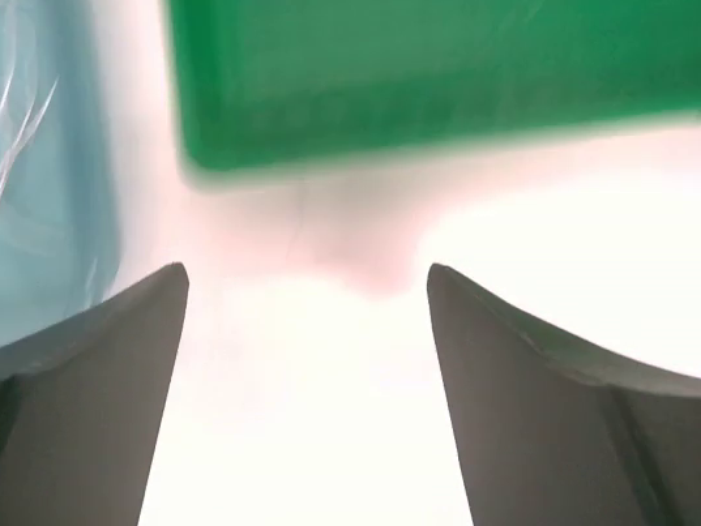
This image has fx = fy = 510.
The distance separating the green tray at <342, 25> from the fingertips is 11 in.
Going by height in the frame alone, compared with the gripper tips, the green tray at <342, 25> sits higher.
